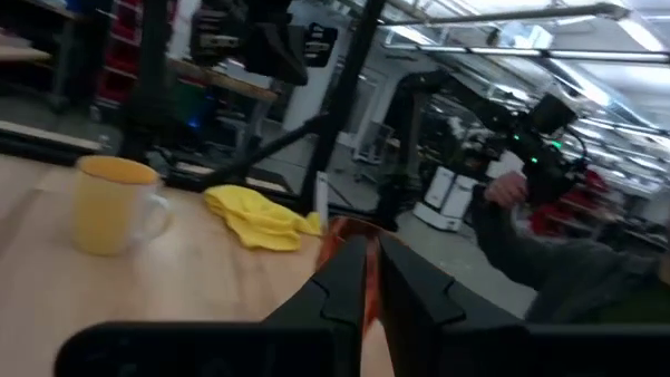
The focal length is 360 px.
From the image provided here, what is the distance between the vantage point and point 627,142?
454.0 centimetres

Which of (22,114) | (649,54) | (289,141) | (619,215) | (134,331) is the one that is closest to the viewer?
(134,331)

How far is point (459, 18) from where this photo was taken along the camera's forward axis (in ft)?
14.752

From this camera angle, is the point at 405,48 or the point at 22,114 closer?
the point at 22,114

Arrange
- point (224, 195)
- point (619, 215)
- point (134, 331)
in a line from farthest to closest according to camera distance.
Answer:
1. point (619, 215)
2. point (224, 195)
3. point (134, 331)

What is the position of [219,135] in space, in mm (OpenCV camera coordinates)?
(-900, -411, 2817)

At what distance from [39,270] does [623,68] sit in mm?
5575

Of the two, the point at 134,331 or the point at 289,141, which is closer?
the point at 134,331

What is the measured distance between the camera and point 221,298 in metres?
0.445

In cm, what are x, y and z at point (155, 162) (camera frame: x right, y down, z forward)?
(-35.2, -5.1, 71.0)

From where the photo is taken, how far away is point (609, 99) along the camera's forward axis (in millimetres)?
4598

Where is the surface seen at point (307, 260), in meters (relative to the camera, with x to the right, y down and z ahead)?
(-0.048, 0.124, 0.625)

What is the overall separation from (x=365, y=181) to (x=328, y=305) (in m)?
3.725

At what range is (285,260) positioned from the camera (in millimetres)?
598

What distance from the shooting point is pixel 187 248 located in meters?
0.526

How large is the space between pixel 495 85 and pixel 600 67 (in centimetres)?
120.8

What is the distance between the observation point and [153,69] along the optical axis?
2.110 feet

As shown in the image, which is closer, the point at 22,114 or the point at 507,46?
the point at 22,114

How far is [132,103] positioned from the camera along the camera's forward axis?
2.073 feet

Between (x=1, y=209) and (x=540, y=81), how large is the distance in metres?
5.609

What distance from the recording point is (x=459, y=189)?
375.7 cm

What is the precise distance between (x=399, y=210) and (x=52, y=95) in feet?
12.766

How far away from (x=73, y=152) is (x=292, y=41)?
1.686 ft
